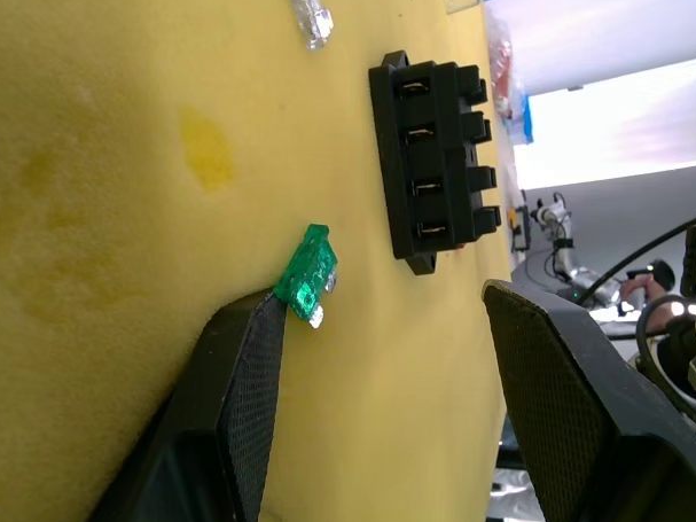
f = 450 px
depth reading for the mat seen at [366, 388]: 129mm.
3D dist the spot at [374, 408] to the mat seen at [366, 388]: 9mm.
viewer distance to the spot at [374, 408]: 133mm.
greater camera distance (the spot at [420, 115], the spot at [292, 322]): The spot at [420, 115].
which farther the spot at [300, 212] or the spot at [142, 145]: The spot at [300, 212].
sensor-to-spot at [216, 374] distance: 61mm.
